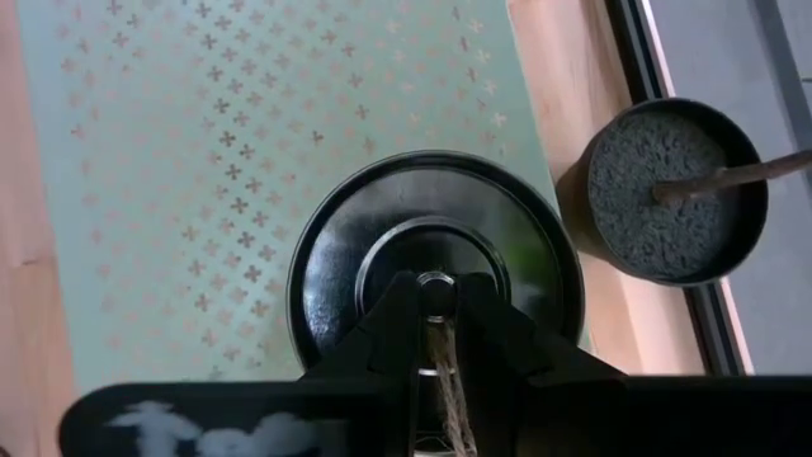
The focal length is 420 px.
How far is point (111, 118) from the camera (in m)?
0.334
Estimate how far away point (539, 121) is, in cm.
36.2
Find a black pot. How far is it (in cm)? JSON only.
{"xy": [433, 211], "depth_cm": 10.9}
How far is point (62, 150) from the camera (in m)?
0.329
